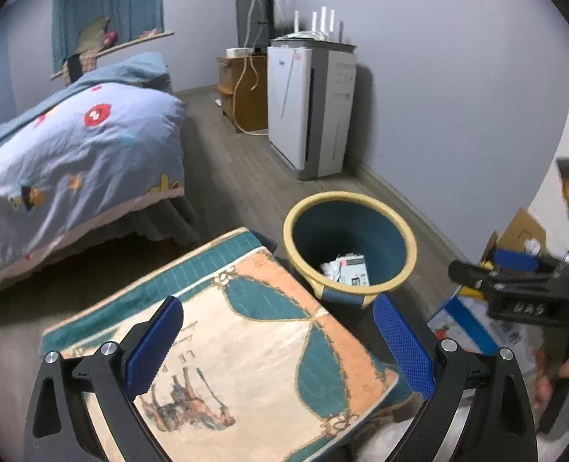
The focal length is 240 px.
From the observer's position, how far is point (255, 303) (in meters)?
0.362

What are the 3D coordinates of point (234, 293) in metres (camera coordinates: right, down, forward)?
(-0.081, 0.102, 0.374)

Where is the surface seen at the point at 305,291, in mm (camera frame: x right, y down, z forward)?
(35, 97, 377)

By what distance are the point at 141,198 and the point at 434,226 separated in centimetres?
89.4

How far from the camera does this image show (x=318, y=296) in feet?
1.168

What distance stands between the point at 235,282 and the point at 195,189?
28.06 inches

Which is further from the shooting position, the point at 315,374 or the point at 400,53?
the point at 400,53

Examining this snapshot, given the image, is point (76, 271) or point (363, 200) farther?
point (76, 271)

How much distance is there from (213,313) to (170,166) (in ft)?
1.022

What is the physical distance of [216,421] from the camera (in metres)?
0.229

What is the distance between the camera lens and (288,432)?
8.74 inches

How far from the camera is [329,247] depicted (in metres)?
0.600

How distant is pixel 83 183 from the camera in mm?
390

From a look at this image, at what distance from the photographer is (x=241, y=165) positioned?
1117 millimetres

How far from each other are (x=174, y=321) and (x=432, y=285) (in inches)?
30.58

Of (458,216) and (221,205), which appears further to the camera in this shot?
(221,205)

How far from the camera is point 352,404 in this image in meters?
0.247

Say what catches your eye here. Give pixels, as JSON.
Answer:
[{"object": "bed", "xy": [66, 160]}]
